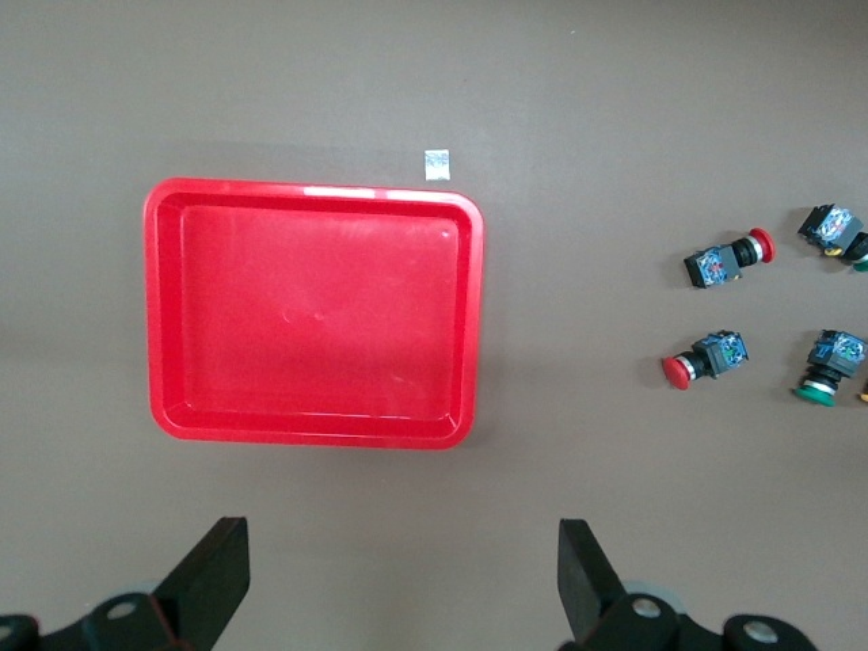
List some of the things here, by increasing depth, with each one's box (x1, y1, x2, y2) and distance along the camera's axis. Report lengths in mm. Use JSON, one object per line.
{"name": "small white sticker", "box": [425, 149, 450, 180], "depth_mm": 533}
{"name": "red plastic tray", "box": [144, 179, 484, 449], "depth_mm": 554}

